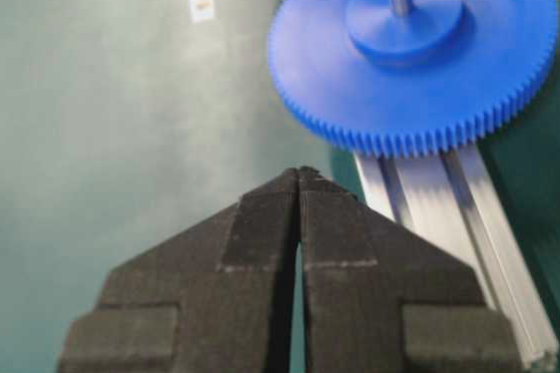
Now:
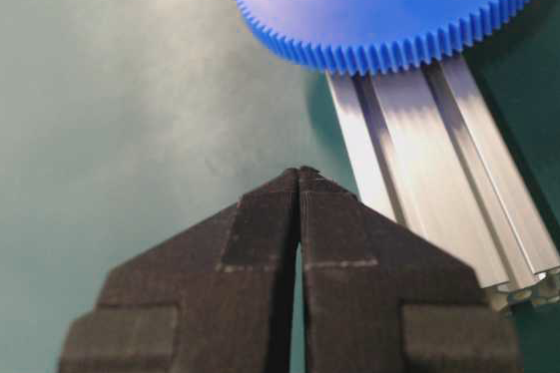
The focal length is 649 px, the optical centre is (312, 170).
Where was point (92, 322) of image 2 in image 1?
on the gripper
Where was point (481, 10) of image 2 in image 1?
[493, 108]
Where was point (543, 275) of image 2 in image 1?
[542, 354]
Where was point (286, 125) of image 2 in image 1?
hidden
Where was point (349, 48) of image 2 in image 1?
[375, 135]
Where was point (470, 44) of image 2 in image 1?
[483, 136]
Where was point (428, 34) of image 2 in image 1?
[447, 128]
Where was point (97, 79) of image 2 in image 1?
[133, 127]
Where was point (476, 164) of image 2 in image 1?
[484, 244]
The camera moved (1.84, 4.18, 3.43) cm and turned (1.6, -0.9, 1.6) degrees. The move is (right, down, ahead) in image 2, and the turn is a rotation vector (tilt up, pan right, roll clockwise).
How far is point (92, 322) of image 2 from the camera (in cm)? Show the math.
Match in image 1: it moves with the camera, so can't triangulate
Depth: about 8.2 cm
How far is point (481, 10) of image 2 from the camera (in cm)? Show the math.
Match in image 1: (493, 108)
Lens distortion: small
Without the rotation = (493, 108) rotated by (-1.6, 0.9, -1.6) degrees = (502, 121)
Shift in y = 121 - 10 = 111 px
Pixels from centre = 121 - 170 = -49 px
Depth = (focal length * move down - pixels from centre * move ahead) / shift = (649 * 4.18 - (-49) * 3.43) / 111 = (2712.82 - (-168.07)) / 111 = 2880.89 / 111 = 26.0 cm
